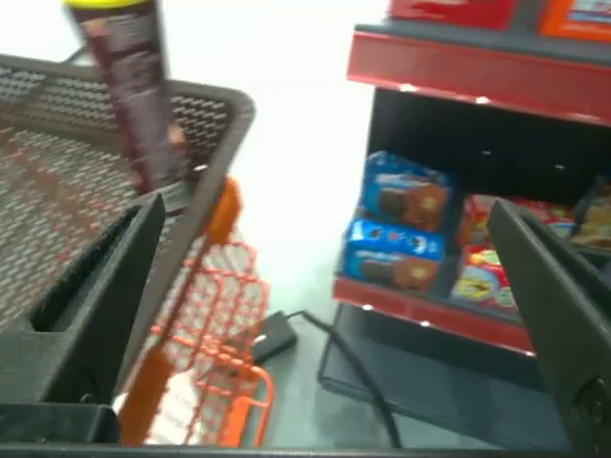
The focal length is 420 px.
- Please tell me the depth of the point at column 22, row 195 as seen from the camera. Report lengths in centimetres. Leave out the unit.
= 38.9
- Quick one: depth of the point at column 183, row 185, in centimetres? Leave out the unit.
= 33.2
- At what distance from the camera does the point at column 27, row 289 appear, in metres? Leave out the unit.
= 0.335
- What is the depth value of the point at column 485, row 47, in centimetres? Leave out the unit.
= 31.9
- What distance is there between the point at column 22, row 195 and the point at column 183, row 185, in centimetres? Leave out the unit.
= 18.4
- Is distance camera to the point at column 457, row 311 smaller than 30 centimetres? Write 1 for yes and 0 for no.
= 0
